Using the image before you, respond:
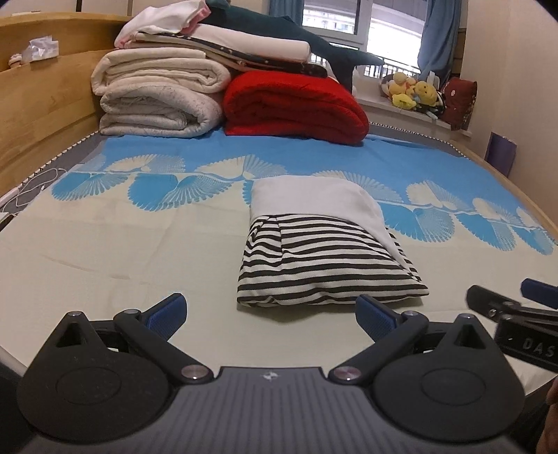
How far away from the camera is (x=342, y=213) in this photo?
1.386 ft

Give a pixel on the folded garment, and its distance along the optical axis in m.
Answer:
[324, 251], 0.352 m

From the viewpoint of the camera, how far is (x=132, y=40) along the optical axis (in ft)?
2.42

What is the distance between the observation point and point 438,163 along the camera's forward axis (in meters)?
0.99

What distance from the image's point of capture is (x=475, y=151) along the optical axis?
1318 mm

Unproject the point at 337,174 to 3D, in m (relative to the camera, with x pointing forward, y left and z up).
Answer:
(0.745, -0.190, 0.175)

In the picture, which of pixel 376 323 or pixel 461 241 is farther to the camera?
pixel 461 241

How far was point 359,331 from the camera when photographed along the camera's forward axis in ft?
1.07

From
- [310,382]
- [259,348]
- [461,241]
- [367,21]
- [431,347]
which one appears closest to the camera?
[310,382]

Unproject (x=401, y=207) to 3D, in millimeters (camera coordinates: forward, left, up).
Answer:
(622, -335, 67)

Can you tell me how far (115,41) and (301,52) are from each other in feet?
2.83

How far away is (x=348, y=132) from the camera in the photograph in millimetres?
961

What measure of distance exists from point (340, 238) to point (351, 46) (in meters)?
2.28

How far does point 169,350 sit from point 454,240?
65.6 centimetres

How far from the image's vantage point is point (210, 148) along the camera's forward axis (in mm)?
816

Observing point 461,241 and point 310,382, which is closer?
point 310,382

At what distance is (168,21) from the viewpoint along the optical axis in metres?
0.72

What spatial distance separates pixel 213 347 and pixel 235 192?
38.1cm
